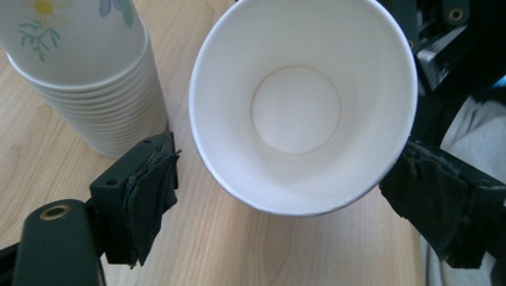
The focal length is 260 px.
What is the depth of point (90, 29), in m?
0.12
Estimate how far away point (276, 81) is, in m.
0.11
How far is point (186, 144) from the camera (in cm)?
23.2
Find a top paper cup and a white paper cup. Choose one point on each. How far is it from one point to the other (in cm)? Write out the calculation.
Top paper cup: pixel (73, 41), depth ≈ 11.5 cm
White paper cup: pixel (302, 86), depth ≈ 10.9 cm
Offset across the image ≈ 10.4 cm
Depth offset = 11.5 − 10.9 = 0.6 cm
Distance = √(offset across the image² + depth offset²) = √(10.4² + 0.6²) = 10.4 cm
